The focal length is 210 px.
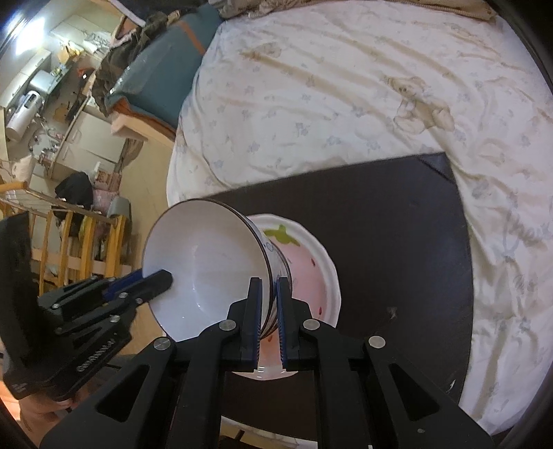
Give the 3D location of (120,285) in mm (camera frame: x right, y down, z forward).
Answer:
(-123, 46, 142)

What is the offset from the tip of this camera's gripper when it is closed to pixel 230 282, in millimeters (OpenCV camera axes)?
(-32, 7, 42)

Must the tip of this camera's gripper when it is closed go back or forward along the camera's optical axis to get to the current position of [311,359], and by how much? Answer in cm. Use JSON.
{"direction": "back", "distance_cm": 6.5}

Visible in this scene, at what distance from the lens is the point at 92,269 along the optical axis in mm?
1165

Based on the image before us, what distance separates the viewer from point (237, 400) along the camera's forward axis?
0.831 ft

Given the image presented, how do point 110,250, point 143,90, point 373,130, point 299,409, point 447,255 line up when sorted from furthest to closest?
1. point 110,250
2. point 143,90
3. point 373,130
4. point 299,409
5. point 447,255

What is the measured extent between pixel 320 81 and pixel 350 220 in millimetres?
272

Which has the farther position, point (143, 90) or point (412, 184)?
point (143, 90)

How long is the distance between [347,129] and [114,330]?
0.35m

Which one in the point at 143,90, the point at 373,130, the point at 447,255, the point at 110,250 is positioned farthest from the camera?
the point at 110,250

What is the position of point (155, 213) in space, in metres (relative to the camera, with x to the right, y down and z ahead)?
(-0.745, -0.111, 1.273)

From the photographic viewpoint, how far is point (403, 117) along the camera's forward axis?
238 millimetres

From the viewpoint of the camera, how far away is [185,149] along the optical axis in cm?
43.8

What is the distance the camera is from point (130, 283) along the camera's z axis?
14.9 cm

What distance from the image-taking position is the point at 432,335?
16.5 centimetres

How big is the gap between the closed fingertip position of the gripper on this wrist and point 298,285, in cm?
12.2

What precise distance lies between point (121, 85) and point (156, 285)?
1.630 feet

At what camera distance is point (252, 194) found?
32.8 centimetres

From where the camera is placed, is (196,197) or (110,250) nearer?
(196,197)

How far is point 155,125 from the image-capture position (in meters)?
0.45

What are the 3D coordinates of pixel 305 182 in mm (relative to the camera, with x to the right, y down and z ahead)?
(52, -67, 291)

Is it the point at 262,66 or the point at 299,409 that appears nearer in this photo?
the point at 299,409

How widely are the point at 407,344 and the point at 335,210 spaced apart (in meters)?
0.19

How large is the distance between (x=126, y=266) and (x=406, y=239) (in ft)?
5.32

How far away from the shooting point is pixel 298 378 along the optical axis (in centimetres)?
22.6

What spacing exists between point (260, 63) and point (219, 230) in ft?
1.56

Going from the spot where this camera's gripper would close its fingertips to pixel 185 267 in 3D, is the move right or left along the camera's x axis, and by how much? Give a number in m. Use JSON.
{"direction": "left", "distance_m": 0.072}
